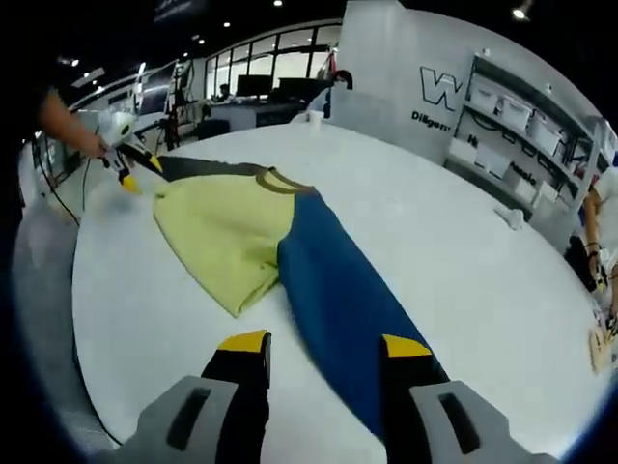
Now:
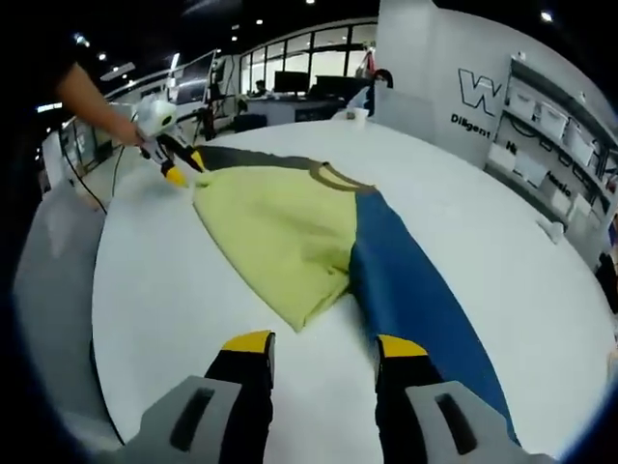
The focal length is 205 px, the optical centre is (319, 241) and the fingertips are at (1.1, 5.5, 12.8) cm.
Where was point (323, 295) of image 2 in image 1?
[254, 286]
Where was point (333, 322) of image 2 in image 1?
[266, 310]
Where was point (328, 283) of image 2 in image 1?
[260, 276]
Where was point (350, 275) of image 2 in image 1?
[279, 269]
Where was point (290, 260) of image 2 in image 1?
[231, 259]
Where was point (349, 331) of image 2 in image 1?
[280, 317]
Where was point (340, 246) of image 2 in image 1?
[271, 244]
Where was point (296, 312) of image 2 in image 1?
[235, 303]
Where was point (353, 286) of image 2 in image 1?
[282, 278]
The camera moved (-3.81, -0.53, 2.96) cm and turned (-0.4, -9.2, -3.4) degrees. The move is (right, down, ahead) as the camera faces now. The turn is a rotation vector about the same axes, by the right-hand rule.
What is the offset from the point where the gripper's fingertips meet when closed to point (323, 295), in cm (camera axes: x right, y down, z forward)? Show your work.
Same point in image 1: (254, 286)
Lens distortion: too large to triangulate
Depth ≈ 18.0 cm
Right of the camera ≈ 0.3 cm
Down from the camera ≈ 4.9 cm
Offset = (right, down, depth) - fingertips = (0.3, 4.9, 18.0) - (1.1, 5.5, 12.8) = (-0.8, -0.6, 5.2) cm
If I closed now, would that point be between the fingertips? no
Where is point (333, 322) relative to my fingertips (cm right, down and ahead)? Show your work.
Same point in image 1: (266, 310)
Lens distortion: too large to triangulate
Depth ≈ 16.8 cm
Right of the camera ≈ 1.2 cm
Down from the camera ≈ 7.1 cm
Offset = (right, down, depth) - fingertips = (1.2, 7.1, 16.8) - (1.1, 5.5, 12.8) = (0.1, 1.6, 4.0) cm
If I closed now, would that point be between the fingertips? no
